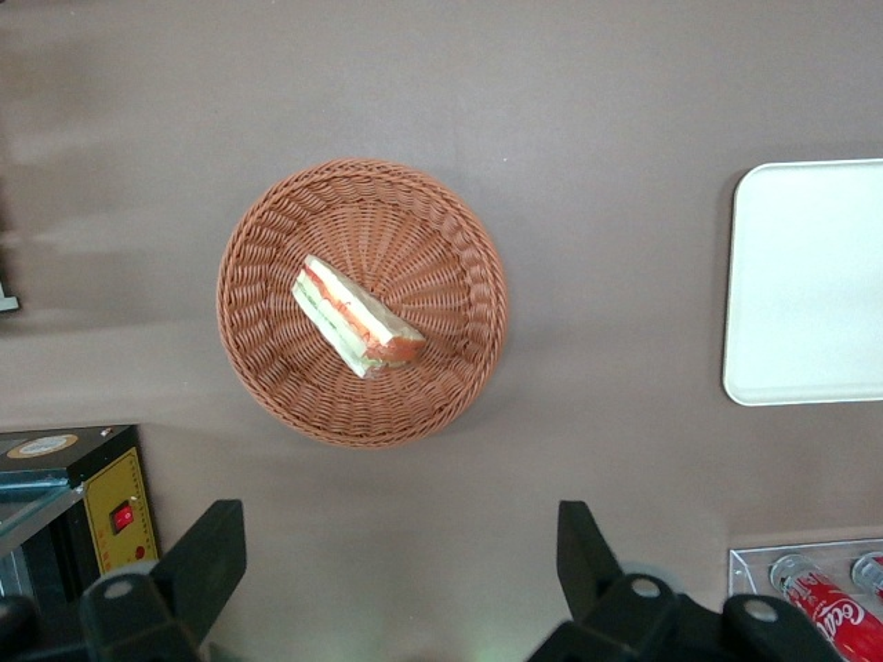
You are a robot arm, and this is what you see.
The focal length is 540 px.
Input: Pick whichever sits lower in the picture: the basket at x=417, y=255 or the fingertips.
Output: In the picture, the fingertips appear lower than the basket at x=417, y=255.
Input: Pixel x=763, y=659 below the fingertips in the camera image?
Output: Yes.
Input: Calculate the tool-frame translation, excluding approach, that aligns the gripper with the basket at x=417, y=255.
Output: It's 1.5 centimeters to the left and 7.1 centimeters up in the gripper's frame.
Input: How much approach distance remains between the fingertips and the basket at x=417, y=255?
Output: That'd be 42.1 centimeters.
